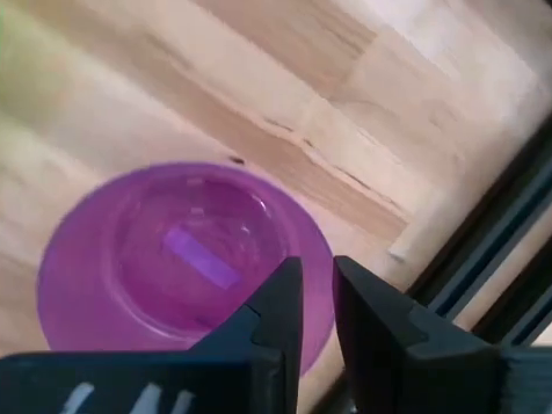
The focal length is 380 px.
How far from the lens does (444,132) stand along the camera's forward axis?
7.81 inches

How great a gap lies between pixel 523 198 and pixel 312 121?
11.8cm

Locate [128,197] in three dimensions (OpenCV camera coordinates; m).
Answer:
(-0.073, -0.005, 0.187)

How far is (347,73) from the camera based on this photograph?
7.21 inches

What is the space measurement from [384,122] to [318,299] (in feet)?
0.35

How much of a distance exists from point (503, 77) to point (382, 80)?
0.07m

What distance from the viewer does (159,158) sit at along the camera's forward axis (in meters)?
0.18

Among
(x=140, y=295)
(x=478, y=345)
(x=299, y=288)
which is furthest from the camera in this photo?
(x=140, y=295)

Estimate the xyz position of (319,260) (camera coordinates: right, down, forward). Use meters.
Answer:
(0.025, 0.030, 0.212)

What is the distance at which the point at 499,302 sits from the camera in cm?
23.3

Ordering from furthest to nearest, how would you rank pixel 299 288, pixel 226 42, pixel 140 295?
pixel 140 295 → pixel 226 42 → pixel 299 288

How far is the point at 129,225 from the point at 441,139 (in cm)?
16.9

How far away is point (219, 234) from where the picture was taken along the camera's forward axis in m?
0.20

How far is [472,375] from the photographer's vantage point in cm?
4.1

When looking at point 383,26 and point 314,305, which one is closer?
point 383,26

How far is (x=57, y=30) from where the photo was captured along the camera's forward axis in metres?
0.16

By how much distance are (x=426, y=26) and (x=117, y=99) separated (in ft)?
0.49

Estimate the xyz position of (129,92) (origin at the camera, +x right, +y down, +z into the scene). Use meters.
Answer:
(-0.067, -0.052, 0.174)

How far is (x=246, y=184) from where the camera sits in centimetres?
19.3

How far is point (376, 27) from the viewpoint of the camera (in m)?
0.18

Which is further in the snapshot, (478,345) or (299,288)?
(299,288)

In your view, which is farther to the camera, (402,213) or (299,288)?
(402,213)

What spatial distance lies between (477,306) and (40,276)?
0.25m
